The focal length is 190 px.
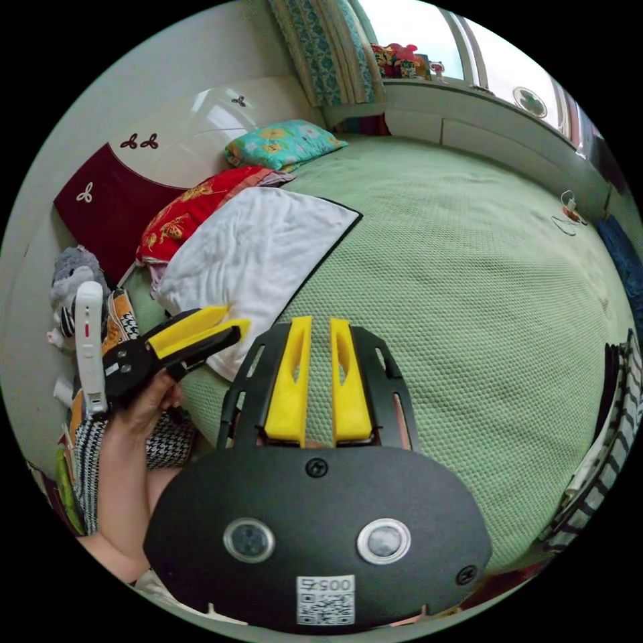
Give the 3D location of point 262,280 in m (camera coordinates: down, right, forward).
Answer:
(-0.086, -0.117, 0.350)

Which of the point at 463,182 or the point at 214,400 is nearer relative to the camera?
the point at 214,400

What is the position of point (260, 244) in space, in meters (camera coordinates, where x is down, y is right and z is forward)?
(-0.176, -0.136, 0.378)

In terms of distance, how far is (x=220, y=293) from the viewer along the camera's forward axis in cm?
34.2

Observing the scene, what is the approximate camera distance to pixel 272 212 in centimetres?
41.8

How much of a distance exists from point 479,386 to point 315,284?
0.341 meters

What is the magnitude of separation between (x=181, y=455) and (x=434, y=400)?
3.924ft

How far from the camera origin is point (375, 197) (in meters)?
0.490

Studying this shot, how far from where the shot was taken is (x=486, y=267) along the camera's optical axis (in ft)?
0.974

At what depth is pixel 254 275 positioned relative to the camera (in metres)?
0.352

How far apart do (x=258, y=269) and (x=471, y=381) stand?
1.404 feet

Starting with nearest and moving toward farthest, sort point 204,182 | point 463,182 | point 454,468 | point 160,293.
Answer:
point 454,468, point 160,293, point 463,182, point 204,182

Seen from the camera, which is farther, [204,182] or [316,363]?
[204,182]

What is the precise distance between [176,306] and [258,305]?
8.56 inches

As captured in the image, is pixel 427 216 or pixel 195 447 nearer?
pixel 427 216

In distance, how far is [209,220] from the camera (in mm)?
417

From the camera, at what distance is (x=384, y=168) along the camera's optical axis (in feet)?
2.039

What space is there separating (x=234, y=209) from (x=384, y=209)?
41.1cm

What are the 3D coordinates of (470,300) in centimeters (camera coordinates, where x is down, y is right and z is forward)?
(-4.5, 27.2, 28.0)

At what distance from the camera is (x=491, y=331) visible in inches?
9.67

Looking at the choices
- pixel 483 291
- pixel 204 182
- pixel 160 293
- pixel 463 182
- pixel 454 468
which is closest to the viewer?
pixel 454 468

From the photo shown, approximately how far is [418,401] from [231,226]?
0.525 metres

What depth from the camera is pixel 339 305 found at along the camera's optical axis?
1.090 feet
